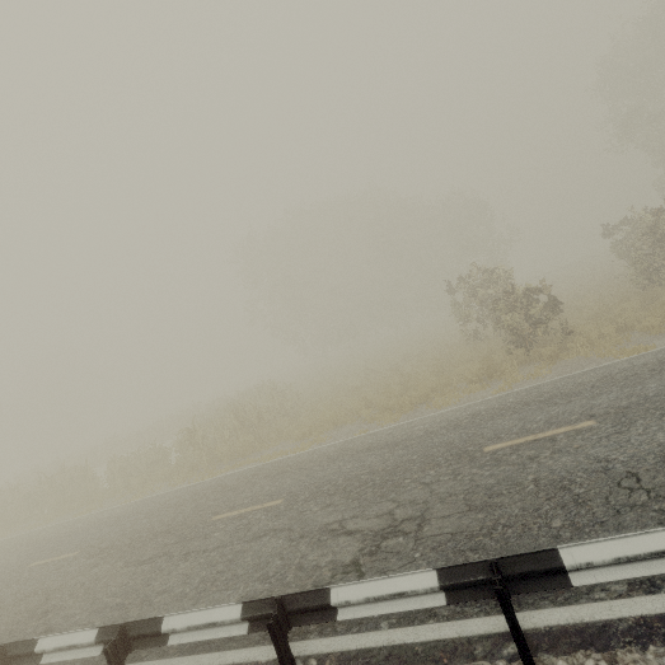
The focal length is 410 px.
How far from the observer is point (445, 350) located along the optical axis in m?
20.3

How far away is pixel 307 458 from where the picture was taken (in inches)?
439

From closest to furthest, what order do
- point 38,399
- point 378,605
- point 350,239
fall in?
point 378,605 < point 350,239 < point 38,399

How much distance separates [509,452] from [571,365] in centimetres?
582

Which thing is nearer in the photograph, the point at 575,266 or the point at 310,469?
the point at 310,469

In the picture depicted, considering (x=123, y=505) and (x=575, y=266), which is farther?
(x=575, y=266)

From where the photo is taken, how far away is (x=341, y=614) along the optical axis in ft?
12.9

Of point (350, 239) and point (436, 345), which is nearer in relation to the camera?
point (436, 345)

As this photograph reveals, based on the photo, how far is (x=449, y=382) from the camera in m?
13.7

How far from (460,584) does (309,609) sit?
144 centimetres

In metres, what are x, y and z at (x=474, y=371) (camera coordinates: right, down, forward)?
(4.52, 1.21, 13.17)

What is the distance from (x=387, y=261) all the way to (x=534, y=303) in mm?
29913

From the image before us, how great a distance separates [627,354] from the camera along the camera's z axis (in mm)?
10034

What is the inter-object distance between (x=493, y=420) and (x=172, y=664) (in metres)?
6.64

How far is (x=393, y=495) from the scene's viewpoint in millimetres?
6887

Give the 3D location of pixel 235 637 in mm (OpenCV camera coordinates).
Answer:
(-1139, 3558, 5006)

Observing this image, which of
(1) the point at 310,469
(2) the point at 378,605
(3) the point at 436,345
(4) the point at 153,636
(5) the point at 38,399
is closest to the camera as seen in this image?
(2) the point at 378,605

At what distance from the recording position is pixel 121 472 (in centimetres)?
1848

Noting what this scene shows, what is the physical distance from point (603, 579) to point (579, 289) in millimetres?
25357
